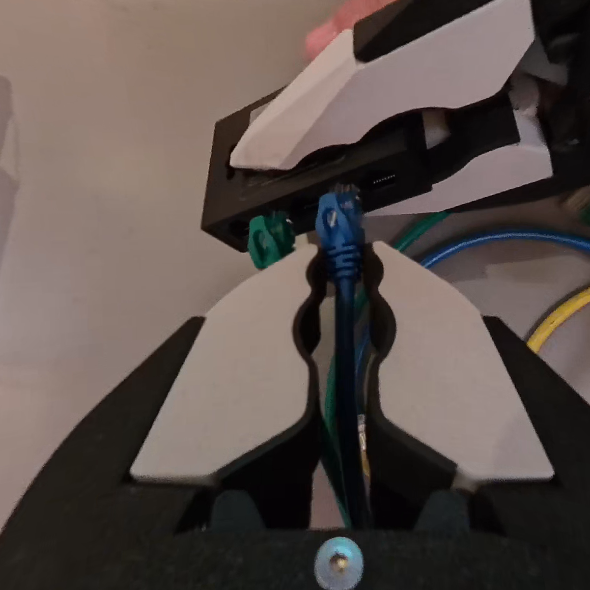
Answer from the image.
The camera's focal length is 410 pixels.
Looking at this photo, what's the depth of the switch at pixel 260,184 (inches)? It's about 5.7 in away.
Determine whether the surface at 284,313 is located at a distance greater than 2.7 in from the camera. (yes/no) yes
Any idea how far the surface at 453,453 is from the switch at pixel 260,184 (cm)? Estimated: 10.9 cm.
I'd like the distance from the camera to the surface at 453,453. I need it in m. Around 0.064 m.
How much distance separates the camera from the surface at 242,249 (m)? 0.164 m or so.
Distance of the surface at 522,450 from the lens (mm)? Maybe 63 mm.
